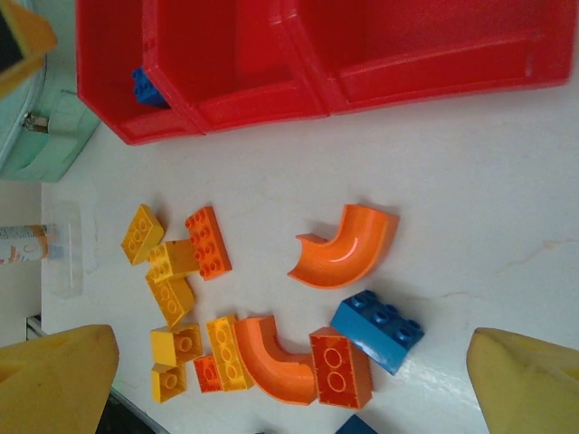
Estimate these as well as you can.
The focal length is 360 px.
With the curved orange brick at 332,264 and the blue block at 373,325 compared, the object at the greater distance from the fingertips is the curved orange brick.
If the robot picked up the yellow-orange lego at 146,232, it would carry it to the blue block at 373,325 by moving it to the right in the frame.
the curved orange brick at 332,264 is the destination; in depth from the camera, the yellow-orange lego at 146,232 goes closer
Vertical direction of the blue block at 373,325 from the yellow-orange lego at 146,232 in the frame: down
